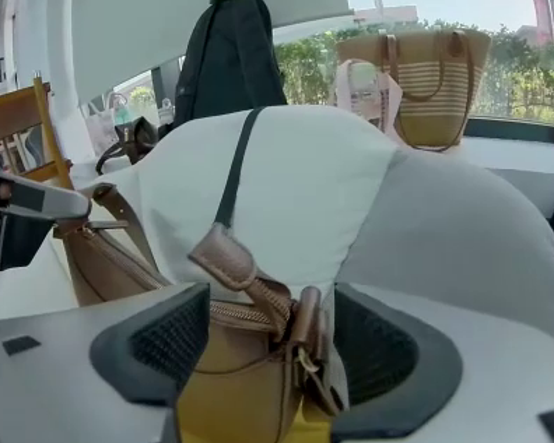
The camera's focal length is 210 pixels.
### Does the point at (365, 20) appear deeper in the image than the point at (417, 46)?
Yes.

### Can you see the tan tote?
Yes.

